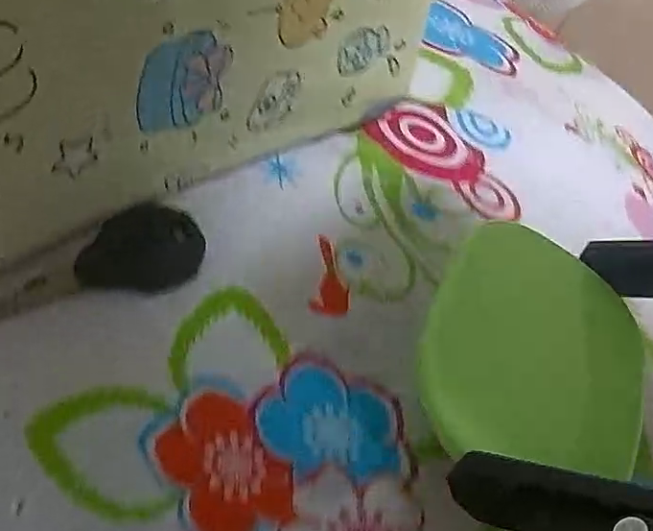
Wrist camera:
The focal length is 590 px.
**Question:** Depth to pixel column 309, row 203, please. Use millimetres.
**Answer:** It's about 203mm away.

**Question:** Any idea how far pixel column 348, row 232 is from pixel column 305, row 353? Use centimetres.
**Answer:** 5.2cm

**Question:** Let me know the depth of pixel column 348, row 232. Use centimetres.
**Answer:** About 19.9cm.

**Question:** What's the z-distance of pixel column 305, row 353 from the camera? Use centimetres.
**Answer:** It's about 16.4cm away.

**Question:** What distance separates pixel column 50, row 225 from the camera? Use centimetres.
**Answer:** Maybe 15.2cm.

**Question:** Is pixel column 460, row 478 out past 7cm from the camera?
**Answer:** yes

